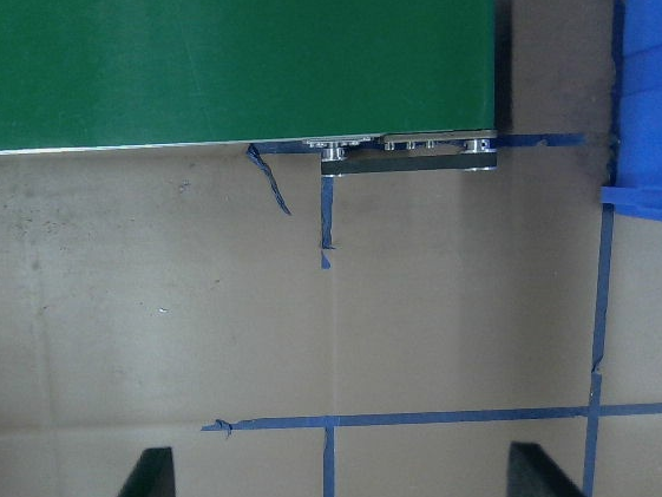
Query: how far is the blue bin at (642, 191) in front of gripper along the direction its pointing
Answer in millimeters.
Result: 258 millimeters.
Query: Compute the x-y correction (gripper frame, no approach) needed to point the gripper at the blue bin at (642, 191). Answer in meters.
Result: 0.244 meters to the right, 0.080 meters up.
